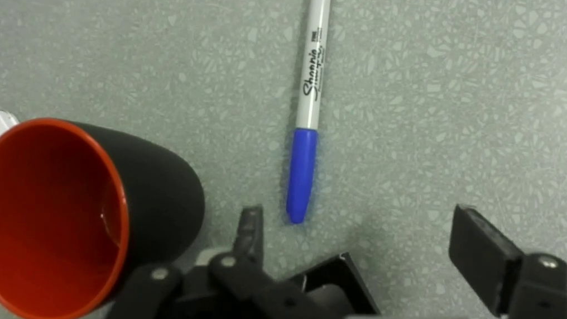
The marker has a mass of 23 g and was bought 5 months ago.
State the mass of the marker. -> The marker has a mass of 23 g.
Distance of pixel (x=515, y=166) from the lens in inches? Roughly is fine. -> 8 in.
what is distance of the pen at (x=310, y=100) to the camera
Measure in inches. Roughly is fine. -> 9 in.
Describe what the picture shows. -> A Sharpie marker with a blue cap and a tipped-over cup, black outside and orange-red inside, are on a grey speckled surface, with black gripper parts at the bottom edge.
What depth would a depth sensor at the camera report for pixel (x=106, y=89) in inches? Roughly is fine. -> 11 in.
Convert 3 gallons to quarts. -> 3 gallons is 12 quarts.
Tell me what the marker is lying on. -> A grey speckled surface
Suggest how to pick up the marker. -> Grip it gently across the barrel
